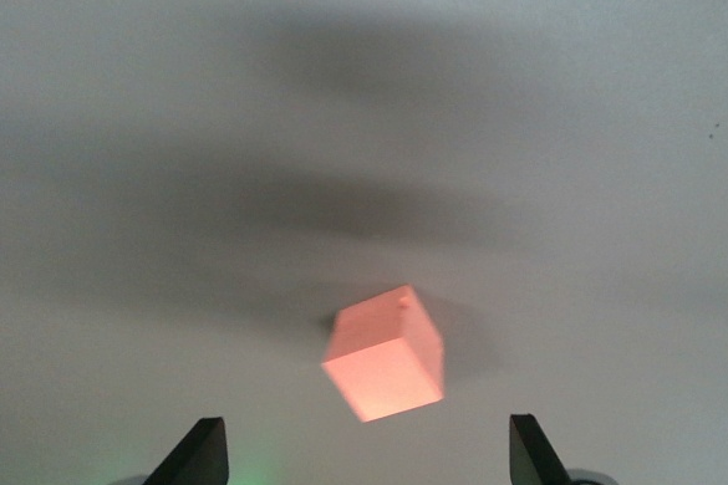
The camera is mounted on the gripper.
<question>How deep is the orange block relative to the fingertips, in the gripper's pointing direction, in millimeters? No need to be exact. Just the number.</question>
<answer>149</answer>
